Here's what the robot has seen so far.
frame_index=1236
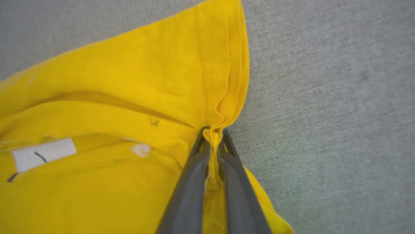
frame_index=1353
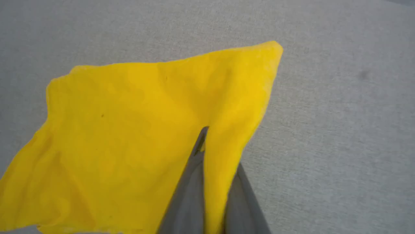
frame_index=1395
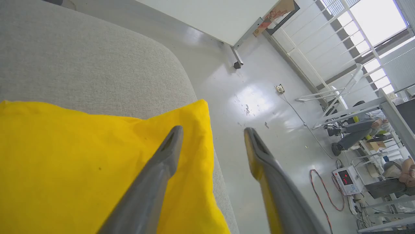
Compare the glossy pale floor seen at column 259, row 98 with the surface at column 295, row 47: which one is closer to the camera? The glossy pale floor seen at column 259, row 98
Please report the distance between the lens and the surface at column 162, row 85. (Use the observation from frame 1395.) 11.0 in
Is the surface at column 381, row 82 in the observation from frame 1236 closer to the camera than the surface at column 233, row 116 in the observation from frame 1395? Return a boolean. True
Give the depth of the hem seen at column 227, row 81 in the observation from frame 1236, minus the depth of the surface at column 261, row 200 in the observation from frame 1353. -2.2 in
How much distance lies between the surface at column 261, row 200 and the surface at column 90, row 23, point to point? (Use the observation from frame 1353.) 12.6 in
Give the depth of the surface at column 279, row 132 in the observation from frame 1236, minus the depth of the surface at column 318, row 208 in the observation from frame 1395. -44.5 in
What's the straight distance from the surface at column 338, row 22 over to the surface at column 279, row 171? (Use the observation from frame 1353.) 8.6 in
